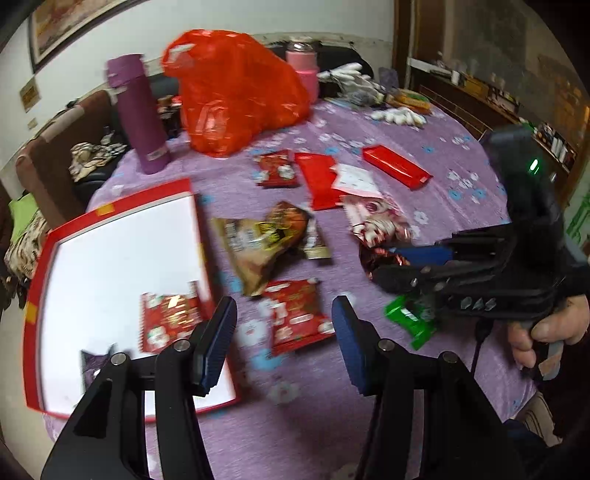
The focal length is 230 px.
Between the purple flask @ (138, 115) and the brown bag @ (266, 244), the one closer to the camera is the brown bag.
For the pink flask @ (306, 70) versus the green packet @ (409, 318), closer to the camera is the green packet.
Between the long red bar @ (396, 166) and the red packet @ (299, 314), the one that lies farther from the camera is the long red bar.
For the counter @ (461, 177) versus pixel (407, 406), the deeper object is the counter @ (461, 177).
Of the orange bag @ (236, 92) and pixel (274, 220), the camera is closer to pixel (274, 220).
